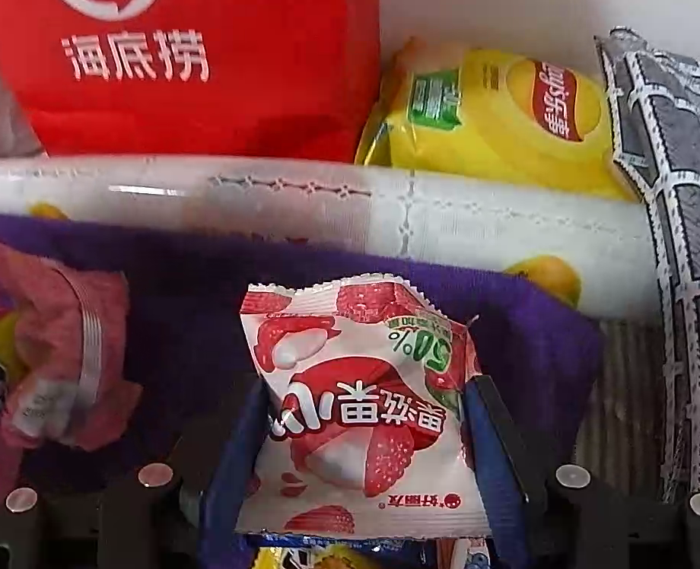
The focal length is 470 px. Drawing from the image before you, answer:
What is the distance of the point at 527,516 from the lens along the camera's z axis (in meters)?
0.069

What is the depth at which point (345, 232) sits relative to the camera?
0.628ft

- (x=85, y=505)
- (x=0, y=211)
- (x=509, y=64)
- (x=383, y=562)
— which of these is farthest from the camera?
(x=509, y=64)

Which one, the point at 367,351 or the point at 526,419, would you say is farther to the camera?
the point at 526,419

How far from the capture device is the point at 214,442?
0.089 meters

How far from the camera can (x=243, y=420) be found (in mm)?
98

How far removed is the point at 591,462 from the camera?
17.6 cm

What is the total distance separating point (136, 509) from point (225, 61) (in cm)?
18.4

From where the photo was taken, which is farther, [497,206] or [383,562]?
[497,206]

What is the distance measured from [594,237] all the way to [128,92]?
0.240 metres

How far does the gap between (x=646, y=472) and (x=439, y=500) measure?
0.141 meters

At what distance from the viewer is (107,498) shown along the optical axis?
69 mm

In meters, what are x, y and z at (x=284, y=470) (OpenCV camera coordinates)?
(-0.015, 0.043, 0.102)

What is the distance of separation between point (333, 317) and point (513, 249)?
9.8 cm

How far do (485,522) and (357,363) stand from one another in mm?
49

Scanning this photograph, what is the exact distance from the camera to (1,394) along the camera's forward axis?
0.514 ft

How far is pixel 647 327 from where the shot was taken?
207 millimetres

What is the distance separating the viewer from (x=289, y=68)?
0.186m

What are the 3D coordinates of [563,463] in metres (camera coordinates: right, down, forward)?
(0.042, 0.036, 0.082)

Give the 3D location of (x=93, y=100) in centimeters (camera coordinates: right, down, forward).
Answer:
(-14.7, -10.3, 22.3)

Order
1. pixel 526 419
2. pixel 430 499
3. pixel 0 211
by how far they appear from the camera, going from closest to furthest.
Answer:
pixel 430 499, pixel 526 419, pixel 0 211

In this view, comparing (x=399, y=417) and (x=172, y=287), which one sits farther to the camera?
(x=172, y=287)

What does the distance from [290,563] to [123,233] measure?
6.33 inches
